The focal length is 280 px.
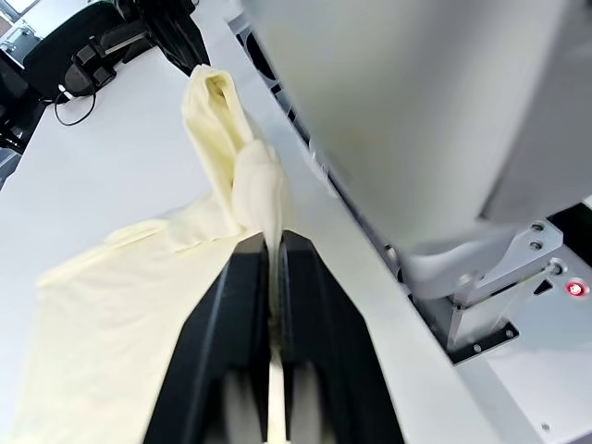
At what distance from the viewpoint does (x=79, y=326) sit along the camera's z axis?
299 mm

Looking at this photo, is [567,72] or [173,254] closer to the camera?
[567,72]

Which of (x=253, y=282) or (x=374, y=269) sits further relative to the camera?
(x=374, y=269)

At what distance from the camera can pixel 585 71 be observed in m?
0.078

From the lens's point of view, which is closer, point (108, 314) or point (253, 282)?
point (253, 282)

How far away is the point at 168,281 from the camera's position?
282 millimetres

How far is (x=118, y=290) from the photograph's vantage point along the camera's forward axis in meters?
0.305

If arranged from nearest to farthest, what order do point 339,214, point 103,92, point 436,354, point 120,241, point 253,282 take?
point 253,282, point 436,354, point 339,214, point 120,241, point 103,92

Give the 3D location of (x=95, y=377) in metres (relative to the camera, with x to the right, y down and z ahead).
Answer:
(-0.179, 0.131, 0.253)

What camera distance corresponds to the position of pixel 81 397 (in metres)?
0.248

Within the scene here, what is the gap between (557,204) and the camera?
0.112m

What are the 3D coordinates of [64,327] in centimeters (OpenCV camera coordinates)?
(-25.2, 10.5, 30.8)

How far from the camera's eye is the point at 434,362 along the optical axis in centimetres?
16.5

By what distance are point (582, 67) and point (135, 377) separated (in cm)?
31.7

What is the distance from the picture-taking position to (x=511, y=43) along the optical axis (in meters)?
0.080

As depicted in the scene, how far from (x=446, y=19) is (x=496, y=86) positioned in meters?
0.026

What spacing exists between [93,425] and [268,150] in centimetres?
26.9

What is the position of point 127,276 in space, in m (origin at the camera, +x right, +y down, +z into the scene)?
(-0.185, 0.048, 0.313)

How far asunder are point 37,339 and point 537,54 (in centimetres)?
46.5

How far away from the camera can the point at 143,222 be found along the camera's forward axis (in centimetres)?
34.6

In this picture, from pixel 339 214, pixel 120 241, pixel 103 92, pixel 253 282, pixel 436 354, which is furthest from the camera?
pixel 103 92

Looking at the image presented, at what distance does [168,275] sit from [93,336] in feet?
0.314
